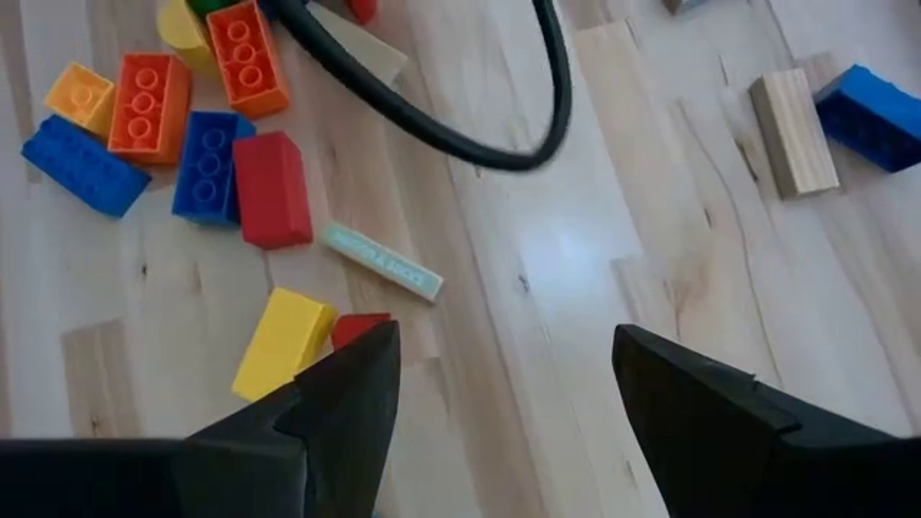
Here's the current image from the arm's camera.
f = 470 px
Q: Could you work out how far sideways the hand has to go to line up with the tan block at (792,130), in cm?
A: 17.9 cm right, roughly.
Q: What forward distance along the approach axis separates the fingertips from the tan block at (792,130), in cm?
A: 18.5 cm in the pointing direction.
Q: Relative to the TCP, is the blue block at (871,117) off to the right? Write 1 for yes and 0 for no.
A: 1
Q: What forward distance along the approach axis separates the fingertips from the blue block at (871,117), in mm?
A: Around 173 mm to go.
